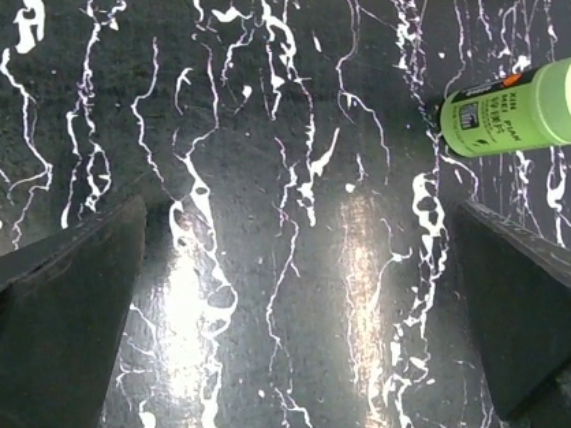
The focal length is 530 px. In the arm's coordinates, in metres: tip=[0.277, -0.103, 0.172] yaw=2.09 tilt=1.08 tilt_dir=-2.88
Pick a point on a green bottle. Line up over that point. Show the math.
Green bottle: at (562, 103)
Going straight down, the gripper lands at: (173, 215)
Error right in the image ≈ 0.186 m
Error up in the image ≈ 0.063 m
Image right, in the arm's axes = (cos(yaw), sin(yaw)) = (cos(2.09), sin(2.09)) = (-0.496, 0.868)
Image up, in the arm's axes = (-sin(yaw), cos(yaw)) = (-0.868, -0.496)
Move = error right × image right + error up × image up = 0.186 × (-0.496, 0.868) + 0.063 × (-0.868, -0.496) = (-0.147, 0.130) m
New position = tip + move = (0.277, -0.103) + (-0.147, 0.130) = (0.130, 0.027) m
Length of the move = √((-0.147)² + 0.130²) = 0.196 m
Lined up already (within 0.02 m)? 0.196 ≥ 0.02, so no
